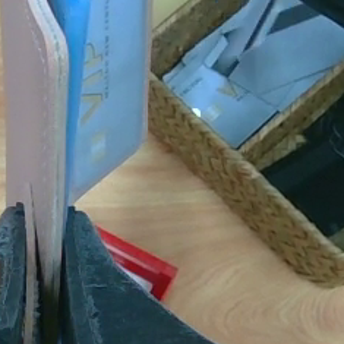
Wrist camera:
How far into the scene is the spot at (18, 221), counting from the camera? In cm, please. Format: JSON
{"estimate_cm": 12.7}

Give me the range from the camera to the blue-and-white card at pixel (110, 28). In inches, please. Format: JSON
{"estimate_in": 7.4}

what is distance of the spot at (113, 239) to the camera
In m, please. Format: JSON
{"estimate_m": 0.357}

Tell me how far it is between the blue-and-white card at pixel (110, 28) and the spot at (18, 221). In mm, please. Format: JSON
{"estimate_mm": 82}

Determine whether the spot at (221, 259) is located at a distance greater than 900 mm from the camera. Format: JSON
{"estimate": false}

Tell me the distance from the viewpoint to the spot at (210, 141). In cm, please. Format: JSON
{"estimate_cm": 35.4}

